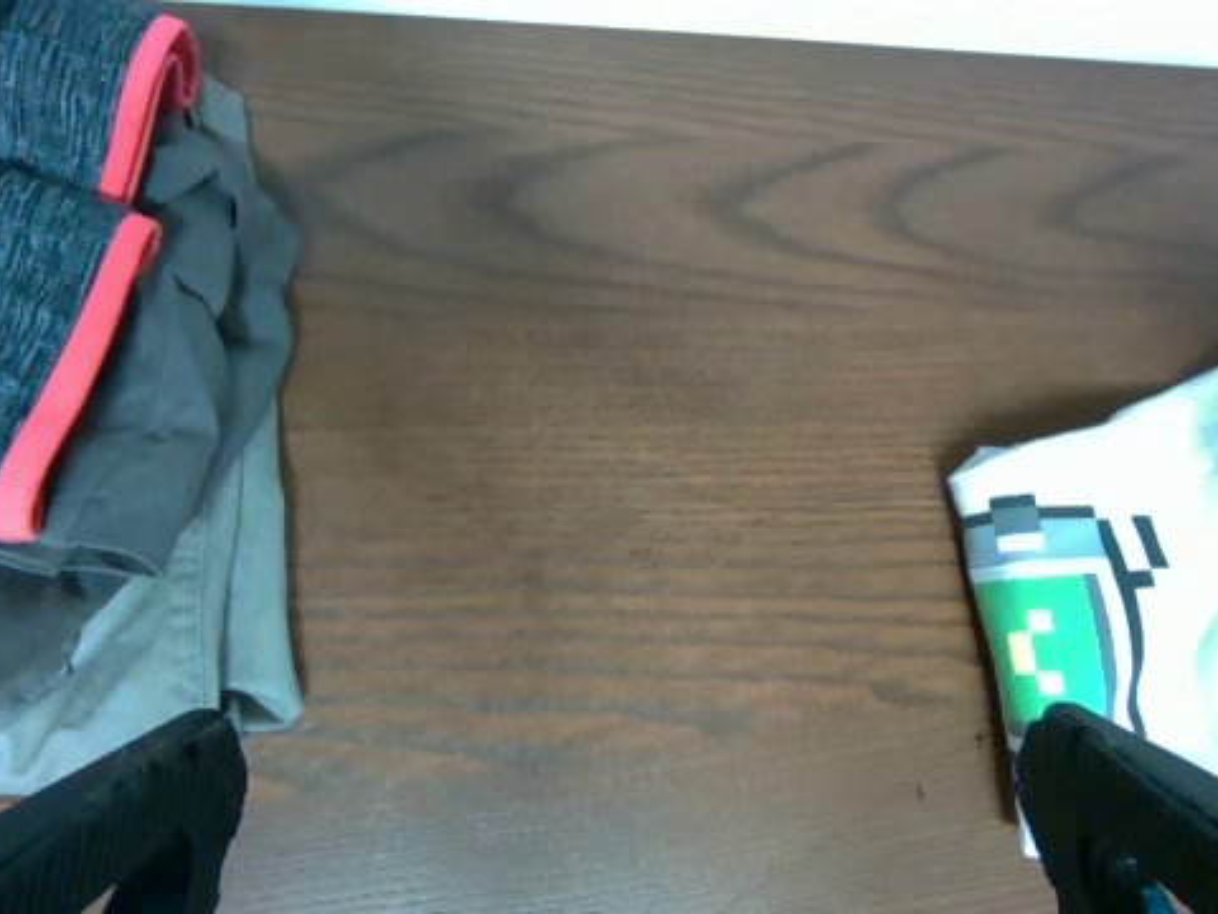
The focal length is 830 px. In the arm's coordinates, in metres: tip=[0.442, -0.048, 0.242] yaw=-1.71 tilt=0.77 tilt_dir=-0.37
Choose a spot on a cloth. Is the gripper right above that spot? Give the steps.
Cloth: pixel (1196, 608)
Where the gripper would land: (492, 717)
Gap right in the picture ≈ 0.295 m
Gap up in the picture ≈ 0.046 m
Picture right, in the arm's axes = (cos(yaw), sin(yaw)) = (cos(-1.71), sin(-1.71)) = (-0.139, -0.990)
Picture up, in the arm's axes = (-sin(yaw), cos(yaw)) = (0.990, -0.139)
Move = gap right × picture right + gap up × picture up = 0.295 × (-0.139, -0.990) + 0.046 × (0.990, -0.139) = (0.005, -0.298) m
Goal = tip + move = (0.442, -0.048) + (0.005, -0.298) = (0.447, -0.346) m
Length of the move = √(0.005² + (-0.298)²) = 0.298 m
Lined up (within 0.02 m)? 0.298 ≥ 0.02, so no
